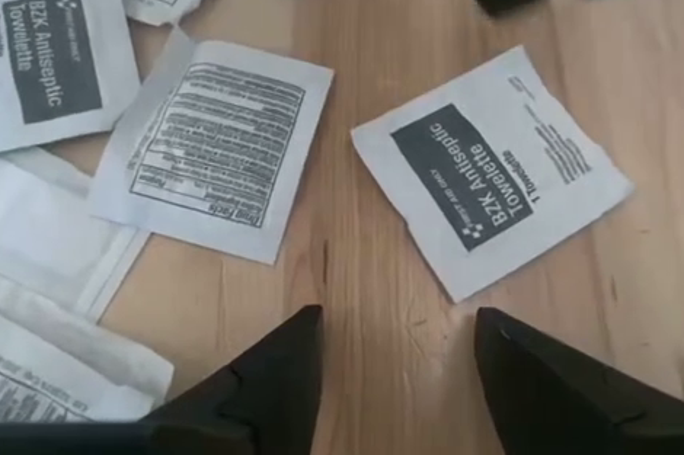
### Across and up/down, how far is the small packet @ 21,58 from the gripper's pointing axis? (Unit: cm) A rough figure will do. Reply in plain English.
The in-plane displacement from the gripper axis to the small packet @ 21,58 amounts to 10cm to the left and 6cm up.

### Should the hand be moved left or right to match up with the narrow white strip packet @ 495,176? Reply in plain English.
To center on the narrow white strip packet @ 495,176, the arm must translate right.

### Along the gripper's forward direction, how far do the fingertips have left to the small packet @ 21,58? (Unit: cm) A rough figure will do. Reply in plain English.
Depth-wise, along the approach, the small packet @ 21,58 lies in front of the fingers by 4cm.

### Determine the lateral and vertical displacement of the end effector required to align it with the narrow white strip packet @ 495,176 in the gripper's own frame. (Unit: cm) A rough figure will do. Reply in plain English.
In the end effector's frame, pointing the fingers straight at the narrow white strip packet @ 495,176 calls for a shift of 2cm to the right and 3cm up.

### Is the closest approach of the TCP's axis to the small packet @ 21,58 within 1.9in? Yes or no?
No

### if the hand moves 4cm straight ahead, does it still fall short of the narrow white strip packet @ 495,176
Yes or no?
No

